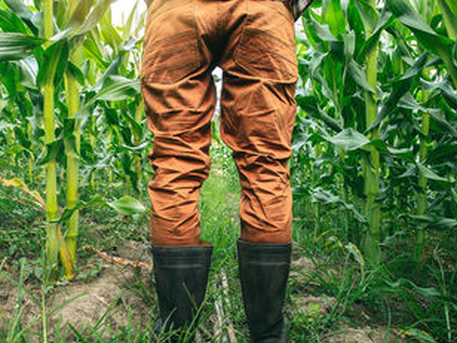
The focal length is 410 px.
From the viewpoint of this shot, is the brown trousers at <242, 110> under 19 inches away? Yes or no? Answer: No
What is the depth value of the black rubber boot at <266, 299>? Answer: I'd estimate 106.1 centimeters.
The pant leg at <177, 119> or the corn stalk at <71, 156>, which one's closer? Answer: It looks like the pant leg is nearer.
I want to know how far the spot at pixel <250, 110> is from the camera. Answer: I'd estimate 104.8 centimeters.
